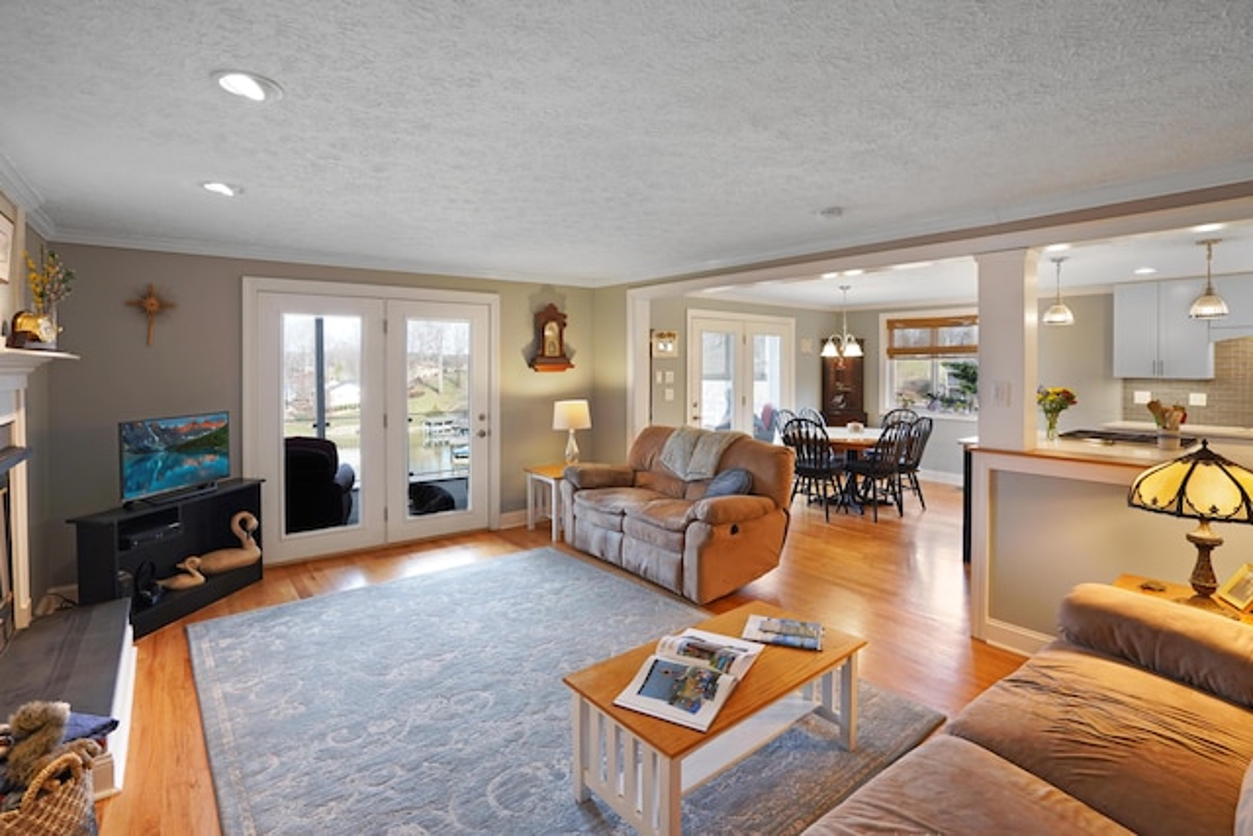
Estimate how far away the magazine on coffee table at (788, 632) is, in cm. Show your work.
Opposite edges: (744, 627), (823, 638)
Physical span ≈ 30.0 cm
Span in pixels = sqrt((823 - 744)^2 + (638 - 627)^2) = 80 px
Focal length ≈ 640 px
Distance = focal length * physical span / span in pixels = 640 * 30.0 / 80 = 240.0 cm
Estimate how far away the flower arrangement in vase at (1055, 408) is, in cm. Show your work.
Opposite edges: (1051, 386), (1051, 439)
Physical span ≈ 33.3 cm
Span in pixels = 439 - 386 = 53 px
Distance = focal length * physical span / span in pixels = 640 * 33.3 / 53 = 402.1 cm
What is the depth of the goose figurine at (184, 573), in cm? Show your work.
Opposite edges: (156, 583), (200, 570)
Physical span ≈ 26.4 cm
Span in pixels = sqrt((200 - 156)^2 + (583 - 570)^2) = 46 px
Distance = focal length * physical span / span in pixels = 640 * 26.4 / 46 = 367.3 cm
